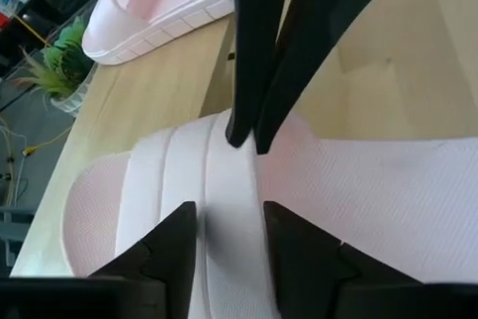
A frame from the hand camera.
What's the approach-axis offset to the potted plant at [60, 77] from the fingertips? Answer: 381 millimeters.
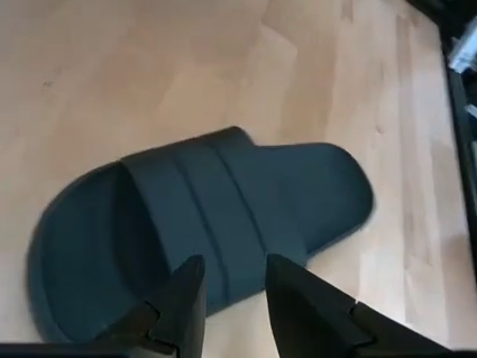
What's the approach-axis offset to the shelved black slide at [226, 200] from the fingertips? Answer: 65 millimeters.
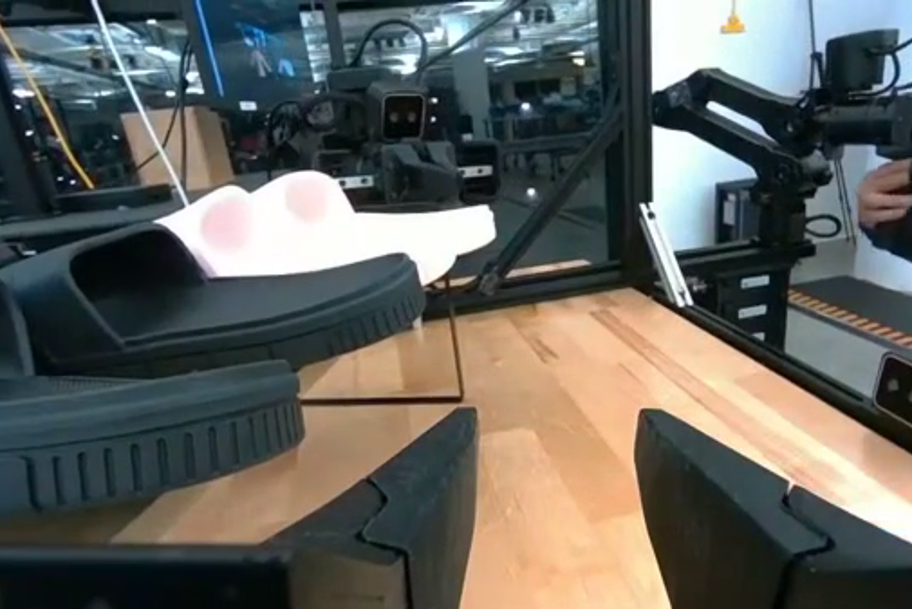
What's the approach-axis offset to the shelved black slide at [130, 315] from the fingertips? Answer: 142 millimeters.
